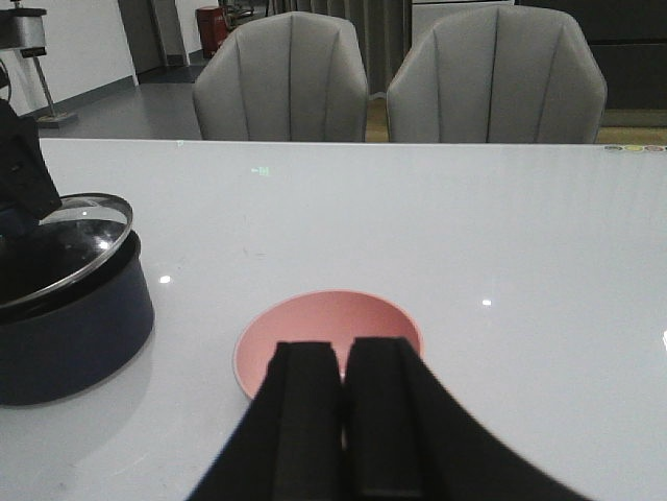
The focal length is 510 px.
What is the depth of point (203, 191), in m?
0.788
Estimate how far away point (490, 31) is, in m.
1.210
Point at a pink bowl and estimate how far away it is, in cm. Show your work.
Location: (337, 317)
Endpoints: (233, 356), (408, 315)
Size in the image = √((408 − 233)² + (356 − 315)²) = 180 px
Physical size ≈ 13.7 cm
Depth = focal length × physical size / size in the image = 510 × 13.7 / 180 = 38.8 cm
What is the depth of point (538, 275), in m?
0.529
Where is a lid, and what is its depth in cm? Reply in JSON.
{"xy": [79, 235], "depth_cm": 44.6}
